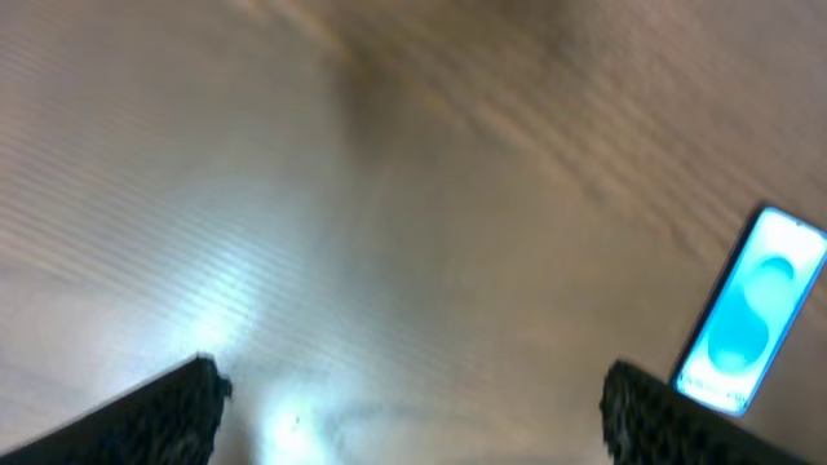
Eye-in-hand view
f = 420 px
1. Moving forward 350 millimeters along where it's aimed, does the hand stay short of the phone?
No
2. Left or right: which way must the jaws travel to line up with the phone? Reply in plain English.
Right, judging by the image.
